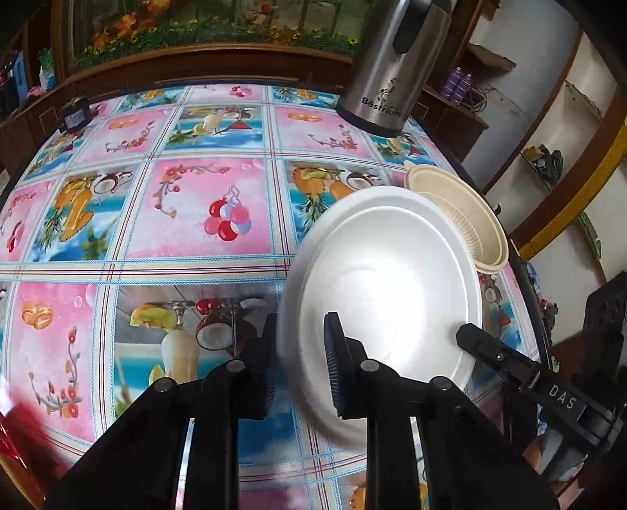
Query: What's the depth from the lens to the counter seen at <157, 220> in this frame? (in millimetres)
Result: ~183 mm
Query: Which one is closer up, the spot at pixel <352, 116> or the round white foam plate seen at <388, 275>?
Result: The round white foam plate seen at <388, 275>
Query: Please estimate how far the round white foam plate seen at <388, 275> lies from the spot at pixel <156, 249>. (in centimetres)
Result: ~17.8 cm
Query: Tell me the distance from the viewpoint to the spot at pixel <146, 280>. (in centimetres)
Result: ~15.5 cm
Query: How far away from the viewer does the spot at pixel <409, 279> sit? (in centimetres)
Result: ~16.4 cm
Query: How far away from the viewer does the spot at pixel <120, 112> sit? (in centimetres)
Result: ~27.3 cm
